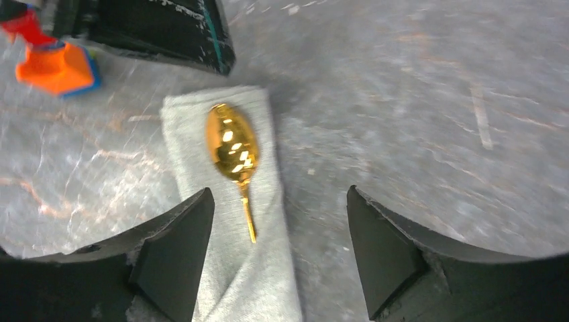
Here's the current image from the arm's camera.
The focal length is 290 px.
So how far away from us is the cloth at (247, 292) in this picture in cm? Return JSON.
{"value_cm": 23.5}

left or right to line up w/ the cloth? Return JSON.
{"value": "left"}

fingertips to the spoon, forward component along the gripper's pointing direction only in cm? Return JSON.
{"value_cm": 8.1}

